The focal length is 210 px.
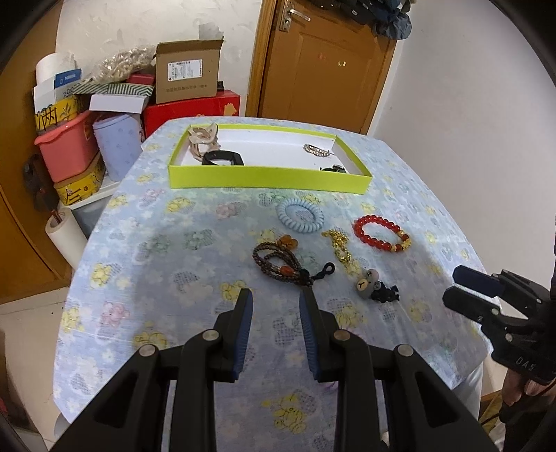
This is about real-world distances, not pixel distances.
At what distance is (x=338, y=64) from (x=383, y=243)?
1156 millimetres

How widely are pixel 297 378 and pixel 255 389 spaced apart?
0.031 m

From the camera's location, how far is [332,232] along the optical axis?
0.229 m

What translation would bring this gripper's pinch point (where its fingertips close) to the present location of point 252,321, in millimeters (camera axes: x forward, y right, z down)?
(24, -17, 28)

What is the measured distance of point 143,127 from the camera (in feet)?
2.057

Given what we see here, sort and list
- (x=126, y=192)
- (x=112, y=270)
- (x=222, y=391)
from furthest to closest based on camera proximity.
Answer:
(x=126, y=192) > (x=112, y=270) > (x=222, y=391)

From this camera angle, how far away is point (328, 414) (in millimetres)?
110

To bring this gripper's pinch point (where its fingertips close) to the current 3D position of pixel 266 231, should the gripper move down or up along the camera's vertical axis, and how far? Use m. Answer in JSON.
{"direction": "up", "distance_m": 0.042}

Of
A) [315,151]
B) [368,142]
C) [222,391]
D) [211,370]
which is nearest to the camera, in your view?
[211,370]

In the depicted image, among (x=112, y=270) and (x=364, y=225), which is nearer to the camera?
(x=112, y=270)

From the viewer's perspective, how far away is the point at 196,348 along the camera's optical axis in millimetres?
68

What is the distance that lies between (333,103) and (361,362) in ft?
4.344

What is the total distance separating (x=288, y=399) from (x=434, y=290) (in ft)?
0.671

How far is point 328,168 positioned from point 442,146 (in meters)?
1.149

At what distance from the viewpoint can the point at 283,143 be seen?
1.198ft

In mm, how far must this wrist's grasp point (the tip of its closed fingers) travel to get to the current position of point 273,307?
40

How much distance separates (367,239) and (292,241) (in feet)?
0.296

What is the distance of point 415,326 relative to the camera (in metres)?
0.166

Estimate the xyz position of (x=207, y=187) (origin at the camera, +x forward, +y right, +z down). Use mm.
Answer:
(253, -84, -64)

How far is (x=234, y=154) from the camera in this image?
0.918 ft

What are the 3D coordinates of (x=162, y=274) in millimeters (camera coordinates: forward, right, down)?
(166, -98, 31)

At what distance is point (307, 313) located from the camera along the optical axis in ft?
0.310

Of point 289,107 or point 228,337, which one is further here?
point 289,107

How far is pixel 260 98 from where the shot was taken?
0.886 m

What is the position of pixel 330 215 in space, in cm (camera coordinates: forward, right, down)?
(25.2, 6.7, -2.9)

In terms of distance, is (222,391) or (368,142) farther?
(368,142)

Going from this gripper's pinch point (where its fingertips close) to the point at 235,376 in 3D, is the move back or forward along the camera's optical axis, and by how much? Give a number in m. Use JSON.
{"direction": "back", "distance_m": 0.065}
